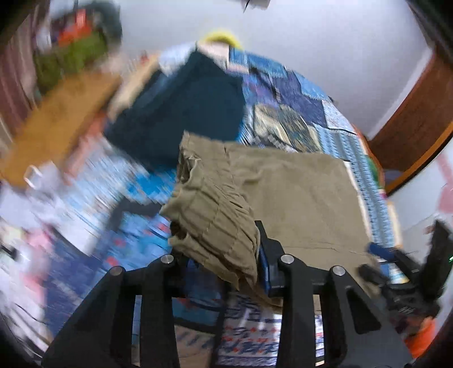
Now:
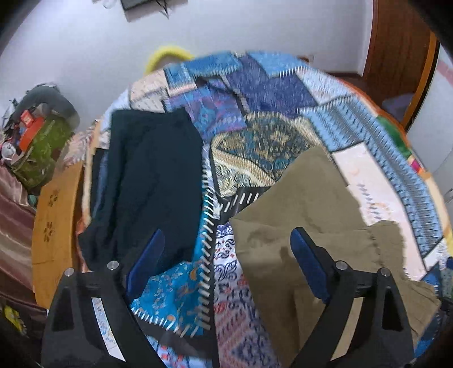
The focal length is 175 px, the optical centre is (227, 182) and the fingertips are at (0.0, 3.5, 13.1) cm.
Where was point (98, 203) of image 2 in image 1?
[151, 99]
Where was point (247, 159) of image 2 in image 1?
[278, 121]
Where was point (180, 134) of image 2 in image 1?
[233, 90]
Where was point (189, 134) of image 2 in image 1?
[238, 93]
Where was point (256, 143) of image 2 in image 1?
[284, 118]
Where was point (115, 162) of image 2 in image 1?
[182, 78]
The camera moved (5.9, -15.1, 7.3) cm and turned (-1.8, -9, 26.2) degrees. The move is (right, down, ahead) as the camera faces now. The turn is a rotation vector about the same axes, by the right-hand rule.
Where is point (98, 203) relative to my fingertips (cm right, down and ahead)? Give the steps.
In image 1: (151, 99)
Lens distortion: too large to triangulate
Estimated depth ≈ 25.1 cm
Right of the camera ≈ -23.2 cm
Down from the camera ≈ 3.9 cm
Offset = (right, down, depth) − fingertips = (-23.2, 3.9, 25.1) − (0.0, 3.5, 13.1) = (-23.2, 0.4, 12.0) cm
Between the fingers? no
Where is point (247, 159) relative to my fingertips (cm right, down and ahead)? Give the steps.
In image 1: (278, 121)
Lens distortion: too large to triangulate
Estimated depth ≈ 24.8 cm
Right of the camera = (x − centre x) × depth / focal length = (247 − 227) × 24.8 / 175 = 2.8 cm
Down from the camera = (y − centre y) × depth / focal length = (159 − 182) × 24.8 / 175 = -3.3 cm
Offset = (right, down, depth) − fingertips = (2.8, -3.3, 24.8) − (0.0, 3.5, 13.1) = (2.8, -6.8, 11.7) cm
Between the fingers? no
